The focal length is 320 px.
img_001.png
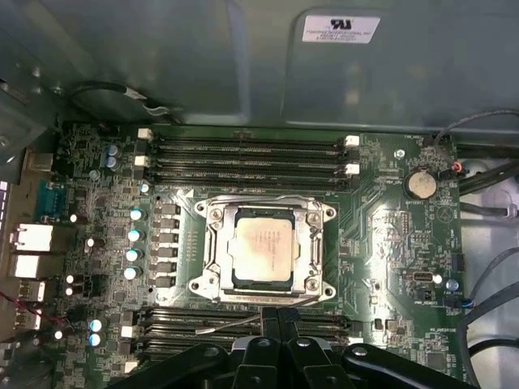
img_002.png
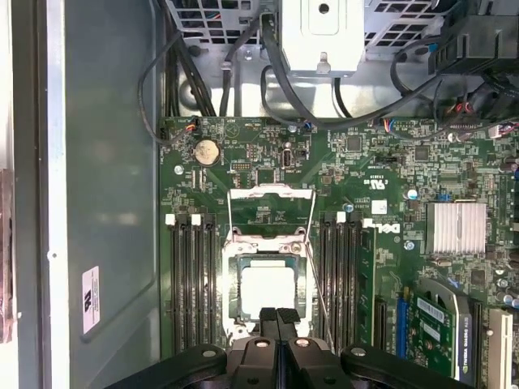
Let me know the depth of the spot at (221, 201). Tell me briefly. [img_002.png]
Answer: I'd say 10.8 inches.
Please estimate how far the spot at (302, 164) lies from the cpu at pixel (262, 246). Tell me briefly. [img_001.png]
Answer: Approximately 2.7 inches.
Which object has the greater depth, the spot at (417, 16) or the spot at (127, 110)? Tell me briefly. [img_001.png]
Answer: The spot at (127, 110).
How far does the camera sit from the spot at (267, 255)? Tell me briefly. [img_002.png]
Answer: 10.7 inches, roughly.
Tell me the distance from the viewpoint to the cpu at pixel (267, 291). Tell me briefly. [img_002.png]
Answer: About 10.6 inches from the camera.
